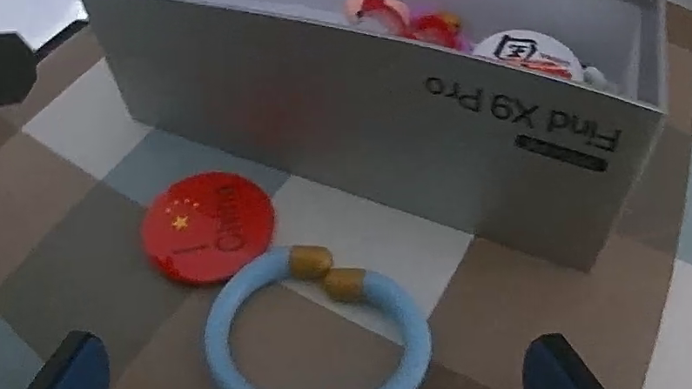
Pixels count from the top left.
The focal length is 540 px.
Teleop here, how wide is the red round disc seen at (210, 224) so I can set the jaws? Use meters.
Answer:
Maybe 0.041 metres.
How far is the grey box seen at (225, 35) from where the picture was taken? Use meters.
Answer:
Approximately 0.143 metres.
